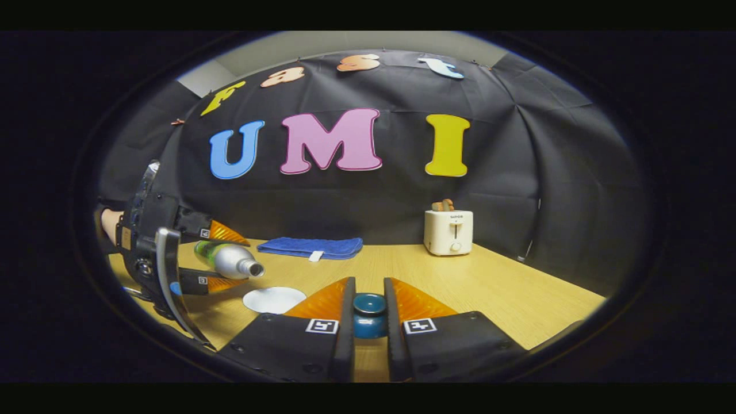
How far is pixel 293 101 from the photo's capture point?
46.6 centimetres

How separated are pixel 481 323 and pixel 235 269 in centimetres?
24.7

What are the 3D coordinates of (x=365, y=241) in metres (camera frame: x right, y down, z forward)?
(-0.011, 0.087, 0.659)

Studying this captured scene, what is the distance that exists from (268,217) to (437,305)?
27.73 inches

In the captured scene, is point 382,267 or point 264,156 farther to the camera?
point 264,156

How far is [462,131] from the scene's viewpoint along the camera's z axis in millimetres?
493

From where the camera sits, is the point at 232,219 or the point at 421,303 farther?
the point at 232,219

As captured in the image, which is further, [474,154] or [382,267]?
[474,154]

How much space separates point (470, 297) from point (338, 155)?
0.58 metres

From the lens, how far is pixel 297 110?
1.576 ft

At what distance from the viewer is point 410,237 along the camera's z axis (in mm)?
647

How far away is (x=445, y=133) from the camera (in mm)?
506

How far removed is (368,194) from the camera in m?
0.60

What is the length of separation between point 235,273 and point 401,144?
0.60 meters

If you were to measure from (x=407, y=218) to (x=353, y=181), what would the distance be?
0.803ft

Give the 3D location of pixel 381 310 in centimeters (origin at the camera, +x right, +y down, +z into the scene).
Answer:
(0.9, 6.7, 9.9)

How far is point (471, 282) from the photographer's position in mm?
276

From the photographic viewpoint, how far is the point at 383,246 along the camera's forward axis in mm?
638

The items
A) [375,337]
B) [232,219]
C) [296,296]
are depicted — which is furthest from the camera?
[232,219]

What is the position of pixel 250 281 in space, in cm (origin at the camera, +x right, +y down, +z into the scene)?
(-24.3, 14.2, 27.3)

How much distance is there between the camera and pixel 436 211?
1.680 ft

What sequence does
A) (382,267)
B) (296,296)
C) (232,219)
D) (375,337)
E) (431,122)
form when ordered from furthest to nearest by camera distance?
(232,219), (431,122), (382,267), (296,296), (375,337)

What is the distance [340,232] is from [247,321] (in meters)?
0.52
